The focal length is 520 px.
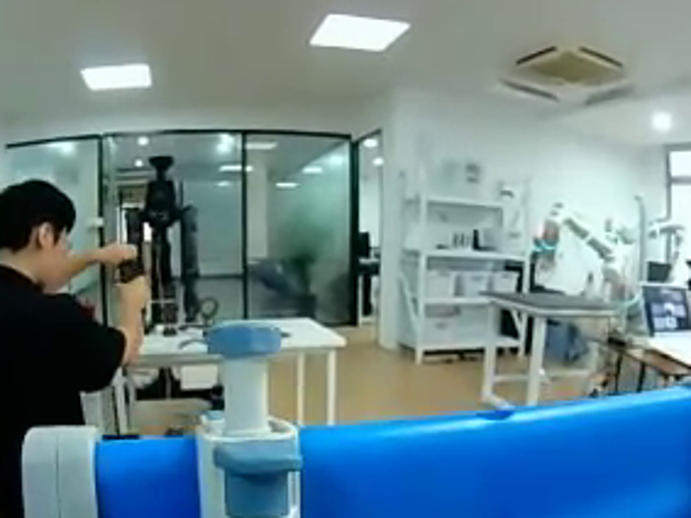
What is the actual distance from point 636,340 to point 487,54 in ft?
9.068

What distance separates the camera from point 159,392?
2.914 meters

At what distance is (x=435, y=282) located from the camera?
14.985 ft

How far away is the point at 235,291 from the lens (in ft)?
18.644

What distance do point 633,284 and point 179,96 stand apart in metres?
4.489

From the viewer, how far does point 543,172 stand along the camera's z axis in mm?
5020

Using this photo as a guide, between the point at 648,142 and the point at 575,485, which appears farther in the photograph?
the point at 648,142

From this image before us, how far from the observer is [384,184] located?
499.1 cm

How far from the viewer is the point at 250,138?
5699 mm

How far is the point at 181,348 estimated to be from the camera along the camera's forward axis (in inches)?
60.75

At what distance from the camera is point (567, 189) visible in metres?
5.102

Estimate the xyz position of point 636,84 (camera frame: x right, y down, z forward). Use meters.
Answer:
(2.519, -1.627, 3.821)

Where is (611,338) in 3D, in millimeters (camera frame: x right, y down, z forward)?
(1084, 263, 1890)

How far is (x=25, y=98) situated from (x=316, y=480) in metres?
5.478

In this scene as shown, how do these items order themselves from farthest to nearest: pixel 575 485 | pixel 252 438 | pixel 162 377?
pixel 162 377 → pixel 575 485 → pixel 252 438

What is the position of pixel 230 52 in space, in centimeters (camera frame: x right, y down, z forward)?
(-86.6, -173.8, 397.9)

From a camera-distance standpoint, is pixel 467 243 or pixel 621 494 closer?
pixel 621 494

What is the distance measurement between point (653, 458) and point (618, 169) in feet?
19.942

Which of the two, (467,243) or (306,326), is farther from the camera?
(467,243)

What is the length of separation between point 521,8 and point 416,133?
1.938m

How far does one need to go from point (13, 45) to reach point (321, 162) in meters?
3.584

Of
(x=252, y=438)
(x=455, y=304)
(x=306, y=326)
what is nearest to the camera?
(x=252, y=438)

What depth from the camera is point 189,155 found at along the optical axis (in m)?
5.523
